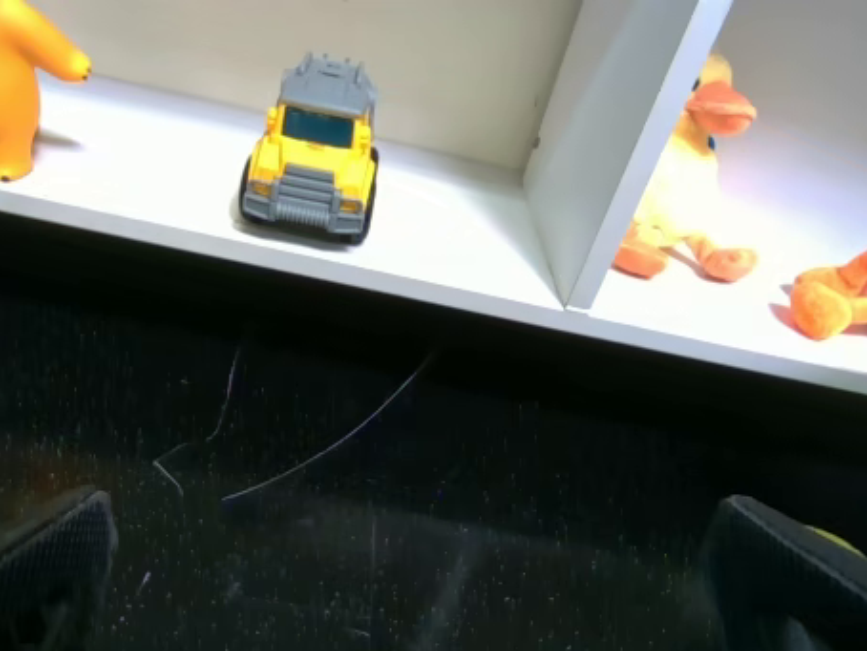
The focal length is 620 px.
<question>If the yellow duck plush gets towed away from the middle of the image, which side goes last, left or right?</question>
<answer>left</answer>
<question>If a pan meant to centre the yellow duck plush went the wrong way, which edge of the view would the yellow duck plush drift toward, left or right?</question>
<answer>right</answer>
